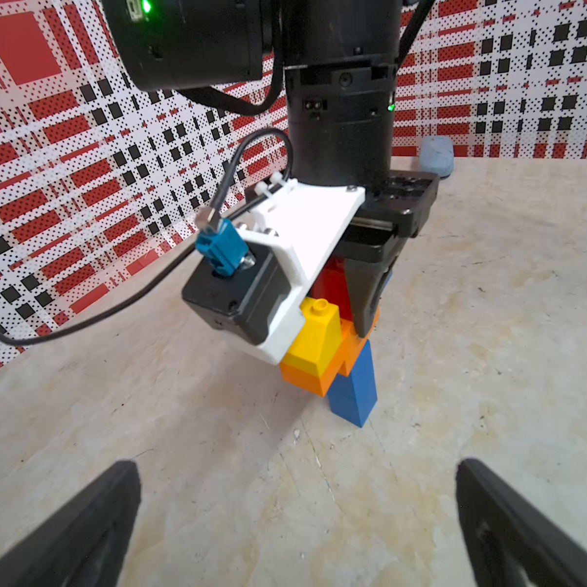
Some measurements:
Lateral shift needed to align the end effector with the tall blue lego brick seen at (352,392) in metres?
right by 0.048

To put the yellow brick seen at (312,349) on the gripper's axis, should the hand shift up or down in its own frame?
down

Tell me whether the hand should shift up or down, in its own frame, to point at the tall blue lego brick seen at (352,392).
down

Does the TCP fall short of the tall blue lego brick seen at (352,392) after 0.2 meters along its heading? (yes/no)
no

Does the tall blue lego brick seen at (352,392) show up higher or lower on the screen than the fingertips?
higher

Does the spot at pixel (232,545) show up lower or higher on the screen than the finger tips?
lower

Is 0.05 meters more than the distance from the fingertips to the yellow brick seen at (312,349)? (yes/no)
no

